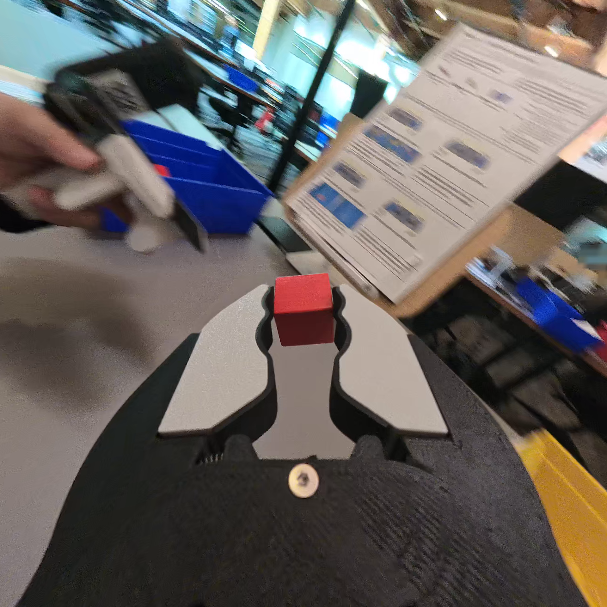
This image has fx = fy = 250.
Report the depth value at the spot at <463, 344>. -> 99.3 inches.
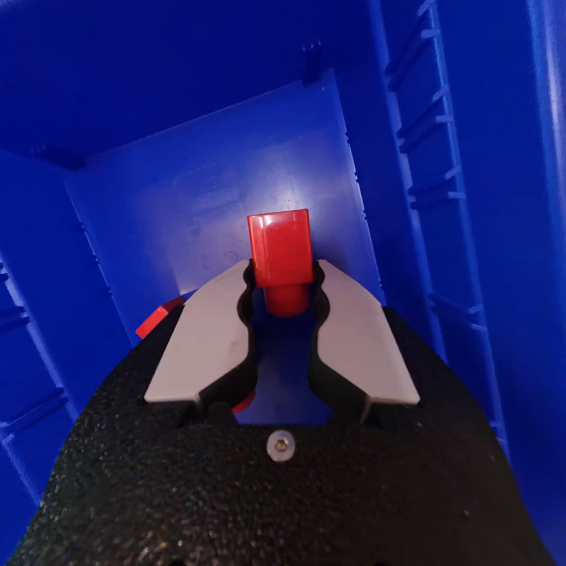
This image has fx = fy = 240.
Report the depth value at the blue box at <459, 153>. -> 2.8 inches.
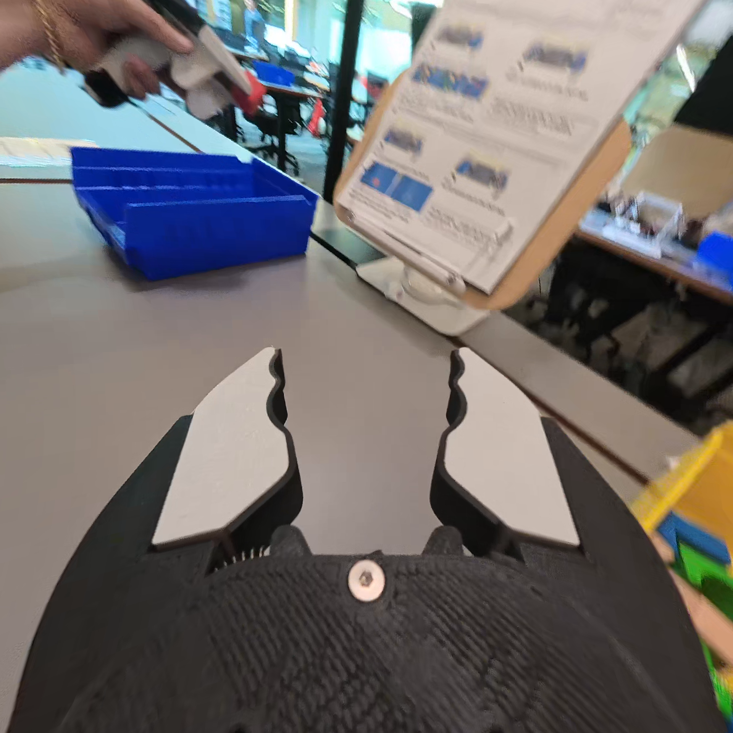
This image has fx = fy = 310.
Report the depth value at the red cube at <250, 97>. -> 13.3 inches.
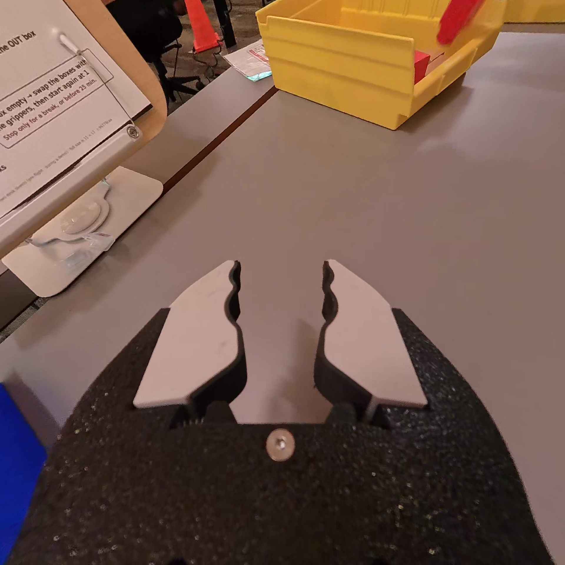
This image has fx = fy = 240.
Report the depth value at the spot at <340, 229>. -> 11.1 inches.
